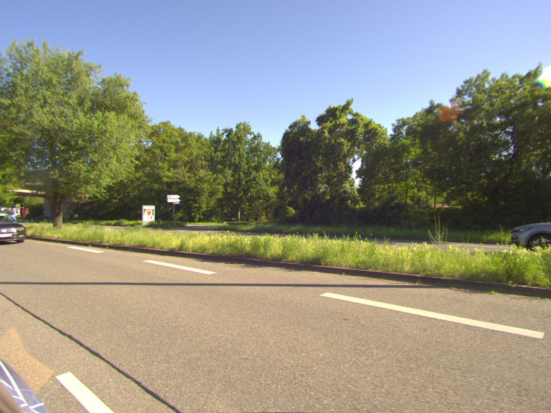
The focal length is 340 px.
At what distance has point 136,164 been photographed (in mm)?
19006

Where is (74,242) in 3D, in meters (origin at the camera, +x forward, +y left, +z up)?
(15.06, 8.73, -1.53)

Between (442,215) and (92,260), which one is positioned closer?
(92,260)

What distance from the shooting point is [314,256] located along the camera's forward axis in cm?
870

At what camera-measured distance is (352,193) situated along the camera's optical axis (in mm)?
32145

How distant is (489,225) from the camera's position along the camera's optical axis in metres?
24.1

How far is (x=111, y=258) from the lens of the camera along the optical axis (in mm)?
11014

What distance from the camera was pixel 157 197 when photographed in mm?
53329

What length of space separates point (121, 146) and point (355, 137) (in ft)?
63.1

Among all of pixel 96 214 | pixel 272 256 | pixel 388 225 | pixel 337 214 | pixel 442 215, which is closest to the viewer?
pixel 272 256

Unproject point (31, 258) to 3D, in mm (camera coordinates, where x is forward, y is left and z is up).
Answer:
(11159, 7817, -1624)

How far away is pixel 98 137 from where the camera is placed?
16365 mm

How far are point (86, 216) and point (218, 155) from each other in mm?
32402

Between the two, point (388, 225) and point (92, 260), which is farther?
point (388, 225)

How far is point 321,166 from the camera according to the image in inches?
1373

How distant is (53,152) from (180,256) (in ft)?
37.8

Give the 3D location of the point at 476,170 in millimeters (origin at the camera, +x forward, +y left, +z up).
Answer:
(21084, -12467, 2185)

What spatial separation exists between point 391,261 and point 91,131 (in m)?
15.1

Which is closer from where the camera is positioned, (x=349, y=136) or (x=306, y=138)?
(x=349, y=136)

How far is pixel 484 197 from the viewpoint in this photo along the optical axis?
2469cm

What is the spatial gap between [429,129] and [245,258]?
19.3m

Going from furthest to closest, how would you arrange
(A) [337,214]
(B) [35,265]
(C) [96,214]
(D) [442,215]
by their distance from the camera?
(C) [96,214] > (A) [337,214] > (D) [442,215] > (B) [35,265]

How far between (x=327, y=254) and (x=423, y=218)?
2373 cm
